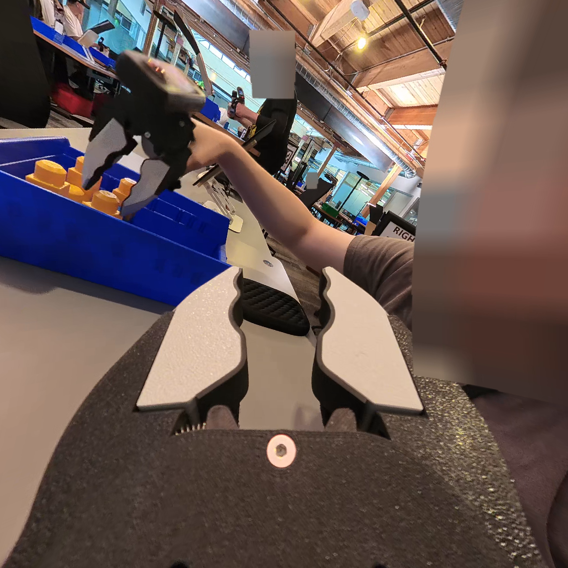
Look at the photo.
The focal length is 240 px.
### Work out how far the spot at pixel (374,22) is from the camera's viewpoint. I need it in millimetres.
3511 millimetres

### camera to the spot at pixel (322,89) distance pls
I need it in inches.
196.1 inches

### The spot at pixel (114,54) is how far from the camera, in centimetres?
392.2 centimetres

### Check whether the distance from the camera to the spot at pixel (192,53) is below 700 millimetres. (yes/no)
no

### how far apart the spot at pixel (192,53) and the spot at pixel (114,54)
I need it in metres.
3.715 metres

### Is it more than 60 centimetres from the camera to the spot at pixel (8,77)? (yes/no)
yes

